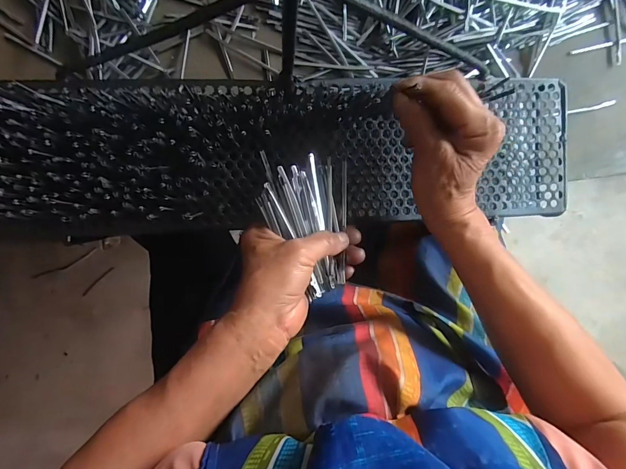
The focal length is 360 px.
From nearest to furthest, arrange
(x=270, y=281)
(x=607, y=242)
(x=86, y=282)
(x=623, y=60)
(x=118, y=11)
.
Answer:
(x=270, y=281)
(x=118, y=11)
(x=623, y=60)
(x=86, y=282)
(x=607, y=242)

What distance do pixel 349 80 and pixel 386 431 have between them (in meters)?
0.39

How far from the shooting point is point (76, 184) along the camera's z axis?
1.021 feet

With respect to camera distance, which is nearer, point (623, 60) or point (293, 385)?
point (293, 385)

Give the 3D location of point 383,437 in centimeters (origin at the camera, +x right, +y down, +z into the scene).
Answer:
(3.4, 9.8, 17.4)

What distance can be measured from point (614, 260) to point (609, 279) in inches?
2.33

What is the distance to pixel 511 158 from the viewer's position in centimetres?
38.8

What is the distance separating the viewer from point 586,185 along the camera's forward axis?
99.5 cm

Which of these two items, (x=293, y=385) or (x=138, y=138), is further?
(x=138, y=138)

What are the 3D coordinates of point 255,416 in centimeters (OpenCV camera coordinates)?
(-4.4, 14.1, 27.9)

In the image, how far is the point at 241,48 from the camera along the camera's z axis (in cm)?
43.3

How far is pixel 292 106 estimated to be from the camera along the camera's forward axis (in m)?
0.36

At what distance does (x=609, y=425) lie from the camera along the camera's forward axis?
0.861ft

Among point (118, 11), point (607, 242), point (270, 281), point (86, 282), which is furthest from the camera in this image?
point (607, 242)

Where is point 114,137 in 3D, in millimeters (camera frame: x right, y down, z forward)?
(-170, -83, 311)

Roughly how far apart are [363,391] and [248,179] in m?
0.22

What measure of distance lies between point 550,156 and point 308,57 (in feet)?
0.98

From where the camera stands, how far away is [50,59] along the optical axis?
0.41 m

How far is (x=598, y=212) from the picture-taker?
3.350 feet

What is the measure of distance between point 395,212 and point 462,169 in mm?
107

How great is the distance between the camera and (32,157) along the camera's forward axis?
30.6 centimetres

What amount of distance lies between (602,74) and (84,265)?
1.06 meters
